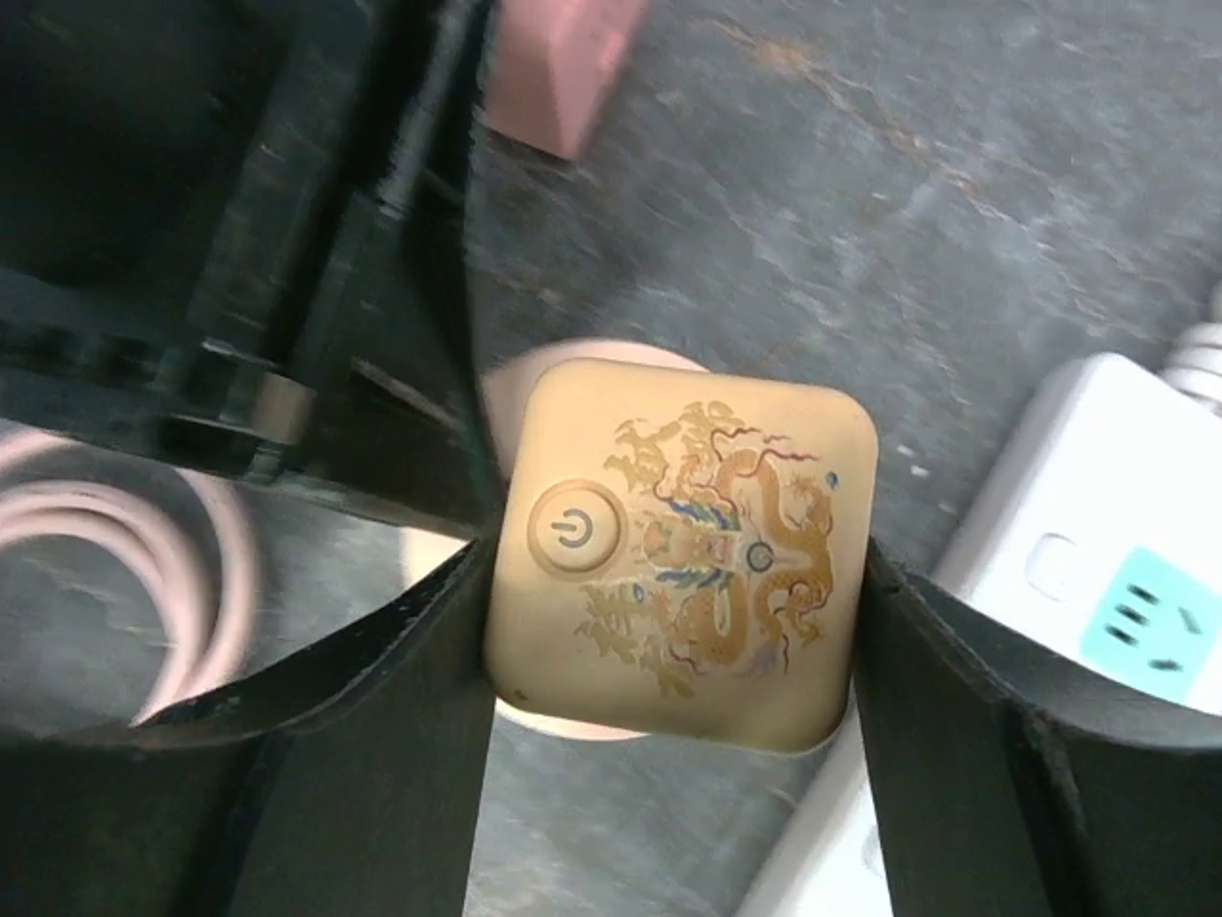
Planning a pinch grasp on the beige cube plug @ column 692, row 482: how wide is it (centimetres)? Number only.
5.3
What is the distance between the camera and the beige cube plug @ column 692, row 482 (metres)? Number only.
0.120
